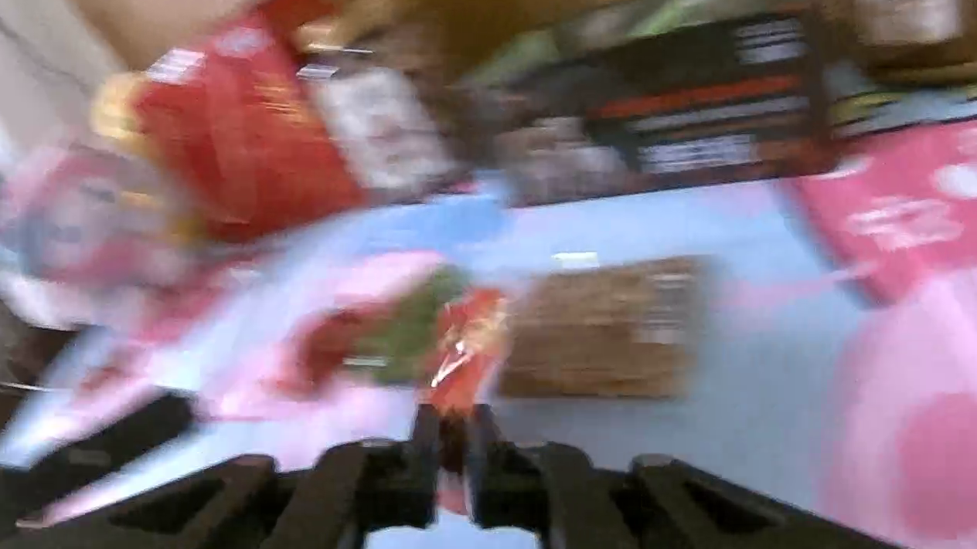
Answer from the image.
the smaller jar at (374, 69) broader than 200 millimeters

No.

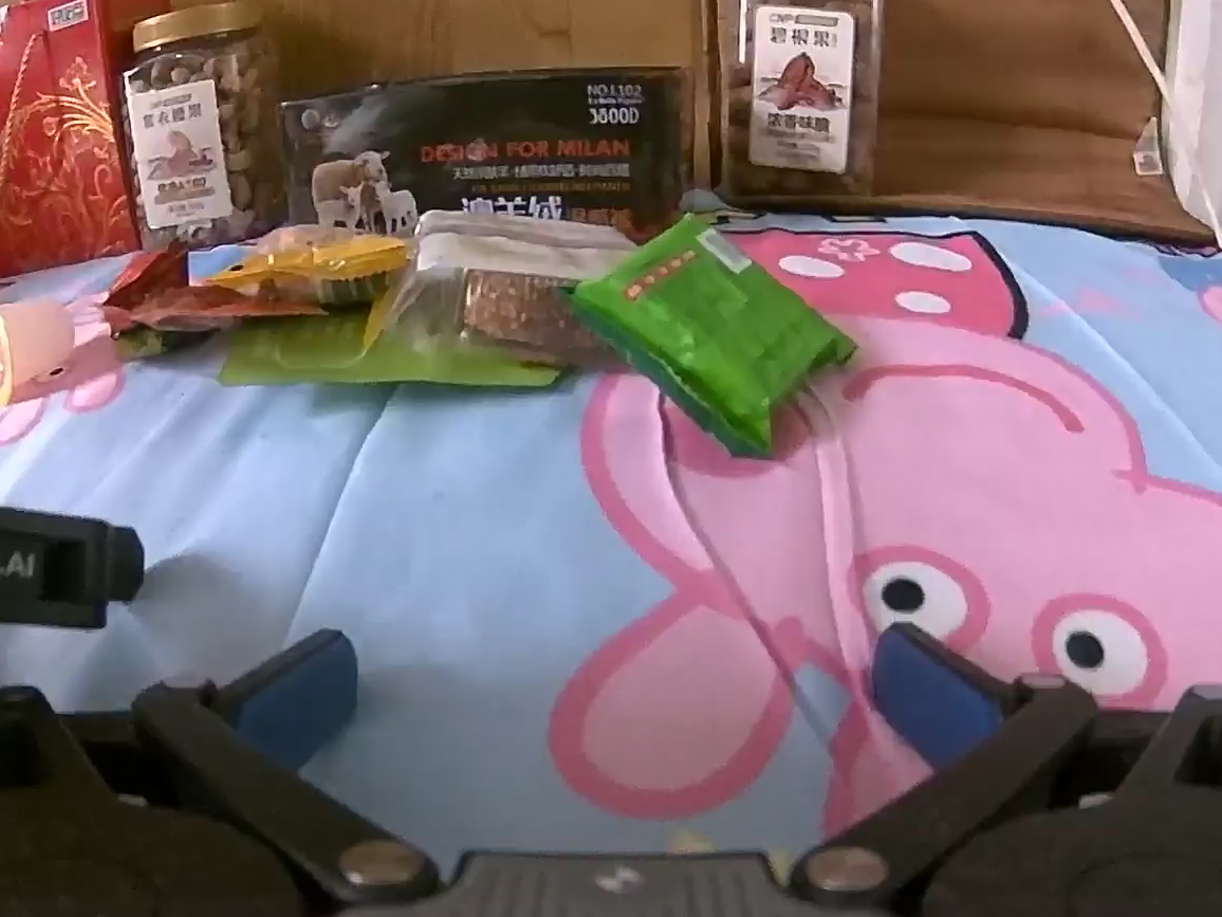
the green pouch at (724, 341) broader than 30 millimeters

Yes.

